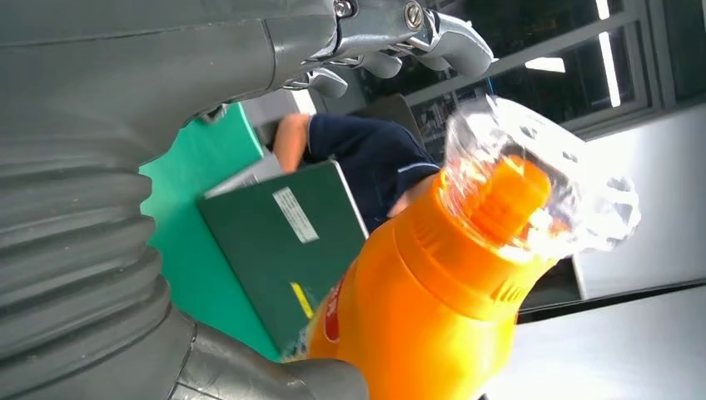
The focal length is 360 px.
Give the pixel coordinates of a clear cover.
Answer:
(542, 192)

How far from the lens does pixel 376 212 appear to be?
69.8 centimetres
